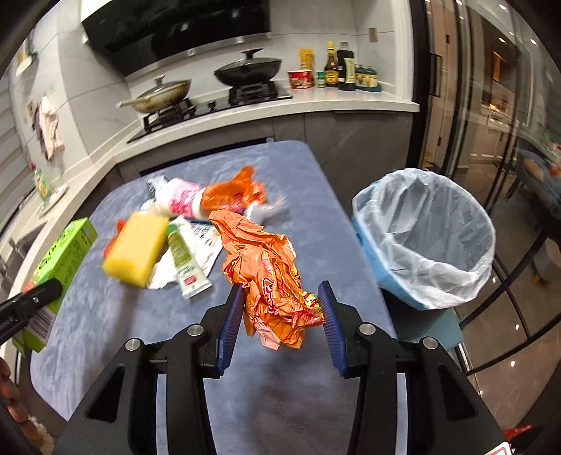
- What's the z-distance of the trash bin at (x=424, y=238) from the camera? A rough figure will do.
- 0.43 m.
- When you look at this picture and think about how far things are from the camera, which would you say is nearer, pixel (x=238, y=96) or pixel (x=273, y=248)?
- Pixel (x=273, y=248).
- How far off is pixel (x=211, y=100) from whoever took this picture? A rough figure will do.
- 1.04 m.
- What's the depth of pixel (x=362, y=373) in this frame? A rough figure will do.
- 0.06 m.
- Identify whichever of pixel (x=205, y=286) and pixel (x=271, y=92) lies farther from the camera.
- Pixel (x=271, y=92).
- How far into the scene is pixel (x=324, y=71), counting from the camera? A rough figure will do.
- 0.91 m.
